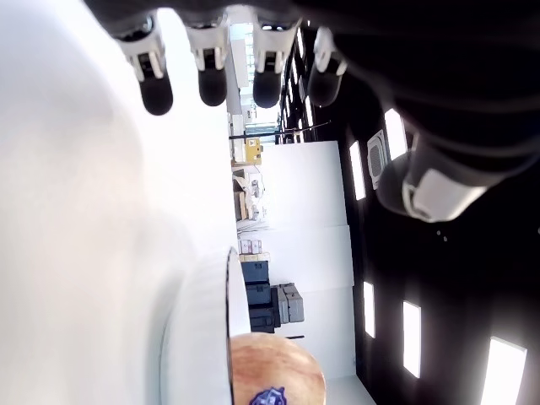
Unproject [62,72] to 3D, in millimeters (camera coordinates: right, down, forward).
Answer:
(-52, -33, 71)

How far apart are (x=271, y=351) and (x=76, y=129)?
0.136 m

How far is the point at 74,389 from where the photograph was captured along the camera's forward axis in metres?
0.063

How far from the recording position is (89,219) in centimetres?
8.8

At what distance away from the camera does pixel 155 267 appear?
0.148 metres

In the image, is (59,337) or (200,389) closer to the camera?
(59,337)

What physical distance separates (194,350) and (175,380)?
0.047 ft

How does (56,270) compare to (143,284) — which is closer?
(56,270)

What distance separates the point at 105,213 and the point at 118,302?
0.028m

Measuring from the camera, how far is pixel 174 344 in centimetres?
12.3

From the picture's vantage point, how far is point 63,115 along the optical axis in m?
0.074

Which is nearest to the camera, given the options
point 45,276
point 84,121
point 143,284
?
point 45,276

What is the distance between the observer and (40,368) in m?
0.052

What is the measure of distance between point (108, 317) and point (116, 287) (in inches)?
0.49

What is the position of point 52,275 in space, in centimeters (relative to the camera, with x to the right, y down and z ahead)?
(-4.8, 1.6, 6.5)

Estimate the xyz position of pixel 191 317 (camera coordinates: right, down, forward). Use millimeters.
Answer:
(-30, 44, 128)

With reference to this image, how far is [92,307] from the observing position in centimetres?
8.2

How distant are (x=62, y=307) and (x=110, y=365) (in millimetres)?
29

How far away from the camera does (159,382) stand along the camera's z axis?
0.125 metres

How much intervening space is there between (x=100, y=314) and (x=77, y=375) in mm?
23

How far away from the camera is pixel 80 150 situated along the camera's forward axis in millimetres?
84

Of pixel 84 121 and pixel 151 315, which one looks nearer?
pixel 84 121

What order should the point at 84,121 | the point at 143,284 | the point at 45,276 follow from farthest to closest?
the point at 143,284 > the point at 84,121 > the point at 45,276
